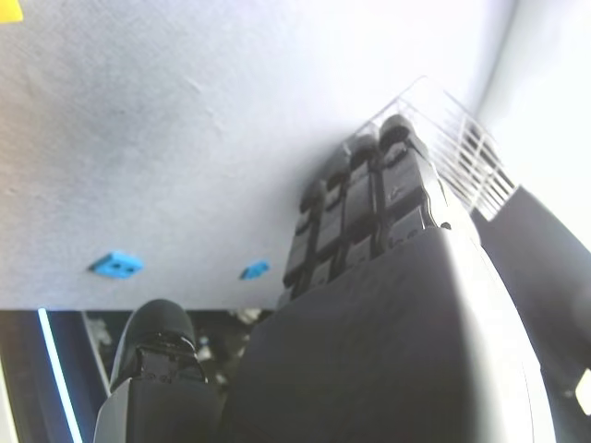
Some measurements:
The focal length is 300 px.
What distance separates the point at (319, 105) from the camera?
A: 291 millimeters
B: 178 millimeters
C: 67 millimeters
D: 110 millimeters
A
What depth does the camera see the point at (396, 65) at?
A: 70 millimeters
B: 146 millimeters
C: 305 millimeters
C
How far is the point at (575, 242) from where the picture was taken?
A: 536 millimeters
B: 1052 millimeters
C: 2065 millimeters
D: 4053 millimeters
A
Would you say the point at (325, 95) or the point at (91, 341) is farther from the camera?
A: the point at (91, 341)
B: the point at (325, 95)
A
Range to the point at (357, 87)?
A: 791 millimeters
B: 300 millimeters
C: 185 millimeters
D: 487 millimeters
B
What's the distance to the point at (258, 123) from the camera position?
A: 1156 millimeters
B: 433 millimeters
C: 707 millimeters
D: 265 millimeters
D
